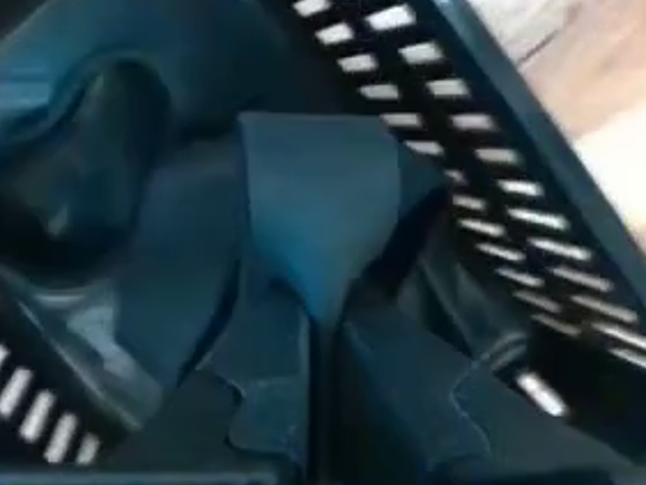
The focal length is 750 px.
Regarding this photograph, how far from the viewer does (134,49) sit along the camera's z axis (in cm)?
14.2

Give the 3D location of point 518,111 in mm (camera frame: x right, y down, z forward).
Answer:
(27, -18, 106)

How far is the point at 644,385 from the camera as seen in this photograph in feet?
0.467

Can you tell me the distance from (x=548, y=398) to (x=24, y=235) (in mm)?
113

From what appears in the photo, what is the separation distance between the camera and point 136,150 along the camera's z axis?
5.70 inches

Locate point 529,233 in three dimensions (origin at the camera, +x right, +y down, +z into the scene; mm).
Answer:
(35, -2, 134)

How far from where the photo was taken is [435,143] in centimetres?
13.7

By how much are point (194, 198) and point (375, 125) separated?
0.044 metres

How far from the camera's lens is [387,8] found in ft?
0.362

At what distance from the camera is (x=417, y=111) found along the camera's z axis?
0.433 feet

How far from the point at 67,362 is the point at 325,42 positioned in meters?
0.085

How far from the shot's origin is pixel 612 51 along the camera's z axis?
165 mm

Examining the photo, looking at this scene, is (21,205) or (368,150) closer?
(368,150)

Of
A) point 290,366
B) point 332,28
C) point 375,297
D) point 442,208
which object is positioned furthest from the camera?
point 442,208

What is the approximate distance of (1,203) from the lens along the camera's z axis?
0.467 feet

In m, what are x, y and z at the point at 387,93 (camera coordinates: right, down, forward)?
(0.011, -0.027, 0.136)

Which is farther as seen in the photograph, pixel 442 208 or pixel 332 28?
pixel 442 208

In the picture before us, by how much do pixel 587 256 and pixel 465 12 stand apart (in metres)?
0.045

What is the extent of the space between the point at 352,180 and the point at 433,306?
0.071 metres

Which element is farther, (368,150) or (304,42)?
(304,42)

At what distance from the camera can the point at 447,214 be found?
15.8 cm

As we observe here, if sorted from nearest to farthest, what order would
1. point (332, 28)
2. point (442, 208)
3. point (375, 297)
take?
point (375, 297) < point (332, 28) < point (442, 208)
